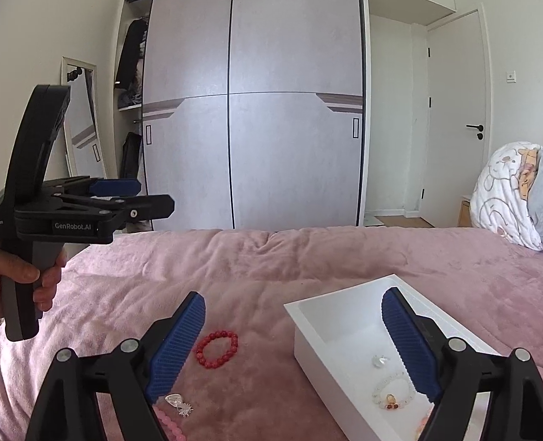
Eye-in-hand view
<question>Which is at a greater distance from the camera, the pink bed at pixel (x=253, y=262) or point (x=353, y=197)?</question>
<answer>point (x=353, y=197)</answer>
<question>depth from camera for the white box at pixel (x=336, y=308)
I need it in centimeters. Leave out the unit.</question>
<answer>33.0</answer>
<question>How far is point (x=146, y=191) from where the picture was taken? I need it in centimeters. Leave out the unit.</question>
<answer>177.3</answer>
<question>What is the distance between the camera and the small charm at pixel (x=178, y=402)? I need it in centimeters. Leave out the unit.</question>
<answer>25.2</answer>
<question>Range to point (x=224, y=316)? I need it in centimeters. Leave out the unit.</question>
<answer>40.5</answer>
